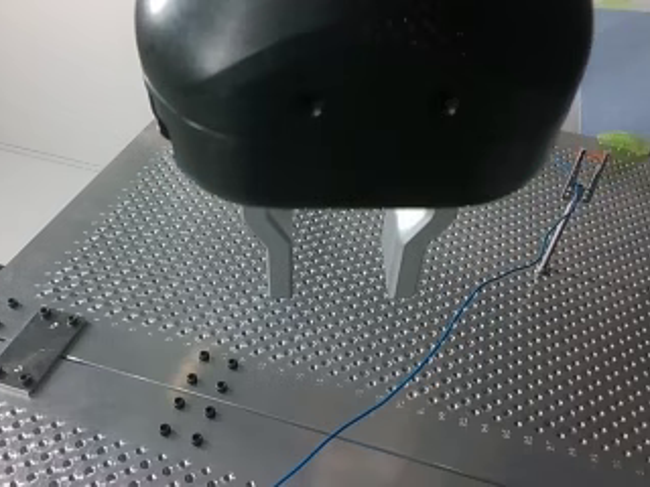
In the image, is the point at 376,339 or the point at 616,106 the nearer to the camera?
the point at 376,339

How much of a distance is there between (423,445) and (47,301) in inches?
16.07

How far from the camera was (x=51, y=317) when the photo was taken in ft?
2.013

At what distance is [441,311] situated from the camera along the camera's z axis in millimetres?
700

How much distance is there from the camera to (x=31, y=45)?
5.824ft

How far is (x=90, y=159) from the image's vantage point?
1999 millimetres

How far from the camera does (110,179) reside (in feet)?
2.699

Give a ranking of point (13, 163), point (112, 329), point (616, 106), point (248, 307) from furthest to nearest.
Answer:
point (13, 163) → point (616, 106) → point (248, 307) → point (112, 329)

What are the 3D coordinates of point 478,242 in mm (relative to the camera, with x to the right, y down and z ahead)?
(198, -1, 810)

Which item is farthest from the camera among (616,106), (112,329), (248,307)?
(616,106)

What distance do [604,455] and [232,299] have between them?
0.393m

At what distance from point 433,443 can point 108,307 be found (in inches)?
14.02

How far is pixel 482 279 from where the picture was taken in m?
0.753

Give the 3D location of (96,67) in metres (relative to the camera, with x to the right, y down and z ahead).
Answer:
(-0.661, -0.508, 1.776)

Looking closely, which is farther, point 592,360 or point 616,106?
point 616,106

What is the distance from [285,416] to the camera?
1.844 feet

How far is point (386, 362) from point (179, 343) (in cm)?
21.2

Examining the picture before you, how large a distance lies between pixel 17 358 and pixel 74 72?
56.89 inches

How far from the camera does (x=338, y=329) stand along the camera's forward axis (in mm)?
657

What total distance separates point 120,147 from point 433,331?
5.017ft

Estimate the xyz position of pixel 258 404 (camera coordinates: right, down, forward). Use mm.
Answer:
(-62, 151, 569)

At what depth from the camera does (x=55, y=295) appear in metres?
0.646

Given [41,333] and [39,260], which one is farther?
[39,260]
